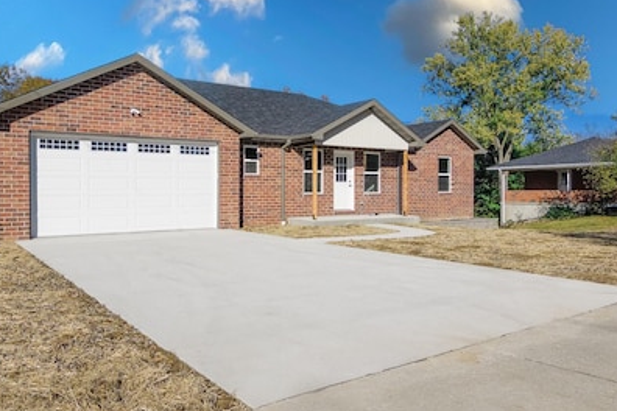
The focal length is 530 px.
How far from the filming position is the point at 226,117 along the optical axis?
14.4m

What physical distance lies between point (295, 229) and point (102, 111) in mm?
6196

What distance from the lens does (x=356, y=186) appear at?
63.2 feet

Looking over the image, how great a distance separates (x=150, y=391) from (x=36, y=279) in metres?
4.57

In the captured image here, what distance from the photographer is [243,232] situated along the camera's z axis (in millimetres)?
13987

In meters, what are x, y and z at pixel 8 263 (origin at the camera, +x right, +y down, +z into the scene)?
(-5.04, 0.98, 8.38)

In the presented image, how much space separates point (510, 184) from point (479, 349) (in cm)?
3080

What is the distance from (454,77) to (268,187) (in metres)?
29.4

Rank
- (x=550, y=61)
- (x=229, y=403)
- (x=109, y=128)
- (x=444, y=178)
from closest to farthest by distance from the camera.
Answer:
1. (x=229, y=403)
2. (x=109, y=128)
3. (x=444, y=178)
4. (x=550, y=61)

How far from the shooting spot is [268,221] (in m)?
16.7

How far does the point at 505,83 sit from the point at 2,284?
133ft

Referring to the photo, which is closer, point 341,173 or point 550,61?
point 341,173

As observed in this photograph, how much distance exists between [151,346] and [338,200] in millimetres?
14686

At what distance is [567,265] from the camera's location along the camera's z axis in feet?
32.4

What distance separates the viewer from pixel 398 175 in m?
20.7

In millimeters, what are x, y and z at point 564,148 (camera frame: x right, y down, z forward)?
(14704, -3392, 32247)

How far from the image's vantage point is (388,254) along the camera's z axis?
10712 millimetres

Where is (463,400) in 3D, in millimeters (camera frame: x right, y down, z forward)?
(994, 1270, 3650)

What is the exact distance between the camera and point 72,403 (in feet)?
10.6

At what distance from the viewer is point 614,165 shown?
23024 mm

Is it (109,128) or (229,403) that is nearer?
(229,403)

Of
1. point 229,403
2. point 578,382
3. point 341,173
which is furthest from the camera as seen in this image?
point 341,173

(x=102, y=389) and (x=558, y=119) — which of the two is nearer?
(x=102, y=389)
